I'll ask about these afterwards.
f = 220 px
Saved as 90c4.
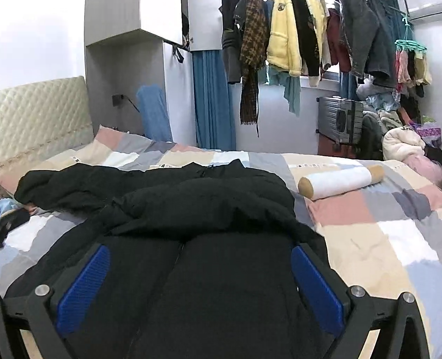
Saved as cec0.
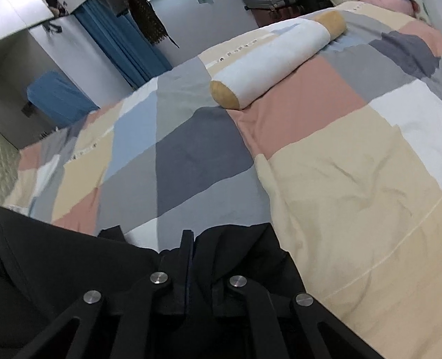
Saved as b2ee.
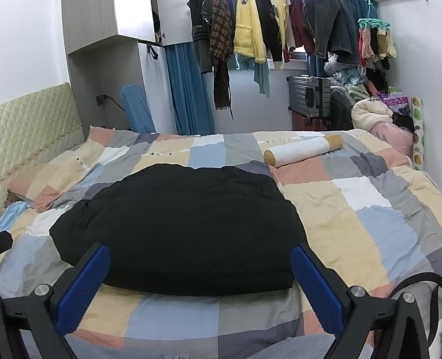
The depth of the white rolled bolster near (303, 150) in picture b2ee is 31.8 in.
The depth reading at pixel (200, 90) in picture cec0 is 19.0 in.
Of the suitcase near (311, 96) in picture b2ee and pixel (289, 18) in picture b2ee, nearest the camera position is pixel (289, 18) in picture b2ee.
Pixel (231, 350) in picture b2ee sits 10.4 in from the camera.
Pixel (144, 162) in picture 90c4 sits 35.7 in from the camera.
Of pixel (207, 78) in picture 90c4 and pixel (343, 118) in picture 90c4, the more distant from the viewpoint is pixel (207, 78) in picture 90c4.
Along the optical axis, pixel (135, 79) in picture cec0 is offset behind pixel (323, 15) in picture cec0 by 57.3 in.
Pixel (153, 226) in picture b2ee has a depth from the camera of 13.7 in.
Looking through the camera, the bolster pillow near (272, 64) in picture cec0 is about 14.0 in away.
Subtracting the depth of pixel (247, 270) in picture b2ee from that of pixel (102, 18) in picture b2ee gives 26.3 in.
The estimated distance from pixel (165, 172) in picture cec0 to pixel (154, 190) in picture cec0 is 1.5 in.
